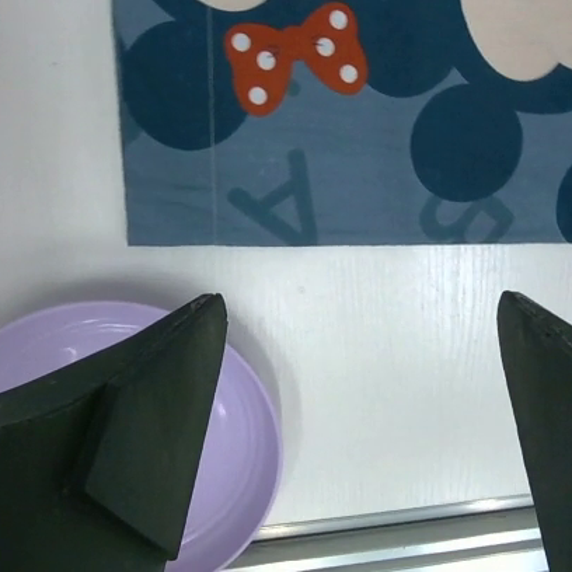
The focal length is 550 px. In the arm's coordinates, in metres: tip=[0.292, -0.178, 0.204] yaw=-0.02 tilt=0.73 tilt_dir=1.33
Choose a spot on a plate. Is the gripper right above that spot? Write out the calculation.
Plate: pixel (239, 477)
Where the gripper would land: (303, 220)
Gap right in the image ≈ -0.046 m
Gap up in the image ≈ -0.166 m
Image right, in the arm's axes = (cos(yaw), sin(yaw)) = (cos(-0.02), sin(-0.02)) = (1.000, -0.020)
Image up, in the arm's axes = (-sin(yaw), cos(yaw)) = (0.020, 1.000)
Move = gap right * image right + gap up * image up = -0.046 * (1.000, -0.020) + (-0.166) * (0.020, 1.000) = (-0.049, -0.165) m
Target = tip + move = (0.292, -0.178) + (-0.049, -0.165) = (0.243, -0.343) m
Distance to move = sqrt((-0.049)^2 + (-0.165)^2) = 0.172 m
Lined up (within 0.02 m)? 0.172 >= 0.02, so no
